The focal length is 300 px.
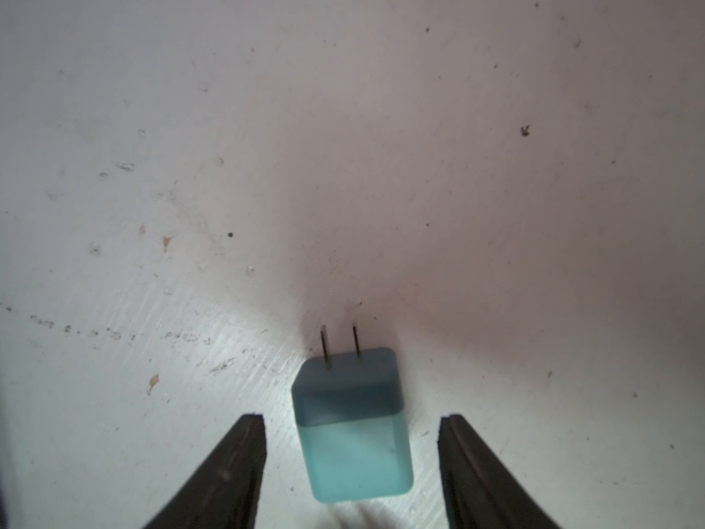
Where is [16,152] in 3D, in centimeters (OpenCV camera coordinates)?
(-14.5, -4.5, 13.0)

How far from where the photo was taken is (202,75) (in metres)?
0.121

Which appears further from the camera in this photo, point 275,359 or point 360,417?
point 275,359

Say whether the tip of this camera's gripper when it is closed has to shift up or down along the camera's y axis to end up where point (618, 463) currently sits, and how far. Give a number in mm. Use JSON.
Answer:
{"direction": "down", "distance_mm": 30}

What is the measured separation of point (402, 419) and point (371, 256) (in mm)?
60

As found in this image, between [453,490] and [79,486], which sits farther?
[79,486]

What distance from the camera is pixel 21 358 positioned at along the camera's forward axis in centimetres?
14.1

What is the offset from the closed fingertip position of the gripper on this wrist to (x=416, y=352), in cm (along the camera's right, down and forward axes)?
(2.5, -1.5, 3.4)

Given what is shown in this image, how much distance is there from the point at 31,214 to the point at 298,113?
125mm

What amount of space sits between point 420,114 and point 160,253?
0.401 ft

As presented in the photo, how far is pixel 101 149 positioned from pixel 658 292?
0.779ft

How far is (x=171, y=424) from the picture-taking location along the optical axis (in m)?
0.140

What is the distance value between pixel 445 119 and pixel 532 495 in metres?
0.158

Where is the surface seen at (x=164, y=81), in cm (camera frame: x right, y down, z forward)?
(-7.7, -6.9, 12.2)

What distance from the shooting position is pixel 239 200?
0.412ft

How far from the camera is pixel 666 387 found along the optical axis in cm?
12.1

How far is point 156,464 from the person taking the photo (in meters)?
0.143

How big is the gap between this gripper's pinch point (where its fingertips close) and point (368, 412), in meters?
0.013

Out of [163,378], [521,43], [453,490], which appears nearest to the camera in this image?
[453,490]

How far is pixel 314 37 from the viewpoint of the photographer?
0.117 meters

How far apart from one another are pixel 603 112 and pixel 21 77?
0.779ft

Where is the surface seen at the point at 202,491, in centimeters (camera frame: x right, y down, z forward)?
(-3.3, 4.7, 6.6)

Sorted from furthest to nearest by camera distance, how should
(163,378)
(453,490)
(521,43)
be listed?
(163,378) → (521,43) → (453,490)

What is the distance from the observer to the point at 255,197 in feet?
0.410

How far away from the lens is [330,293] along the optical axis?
0.128 m

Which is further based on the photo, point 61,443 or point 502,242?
point 61,443

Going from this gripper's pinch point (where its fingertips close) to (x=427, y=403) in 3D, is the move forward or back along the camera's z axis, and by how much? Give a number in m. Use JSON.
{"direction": "forward", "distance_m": 0.036}
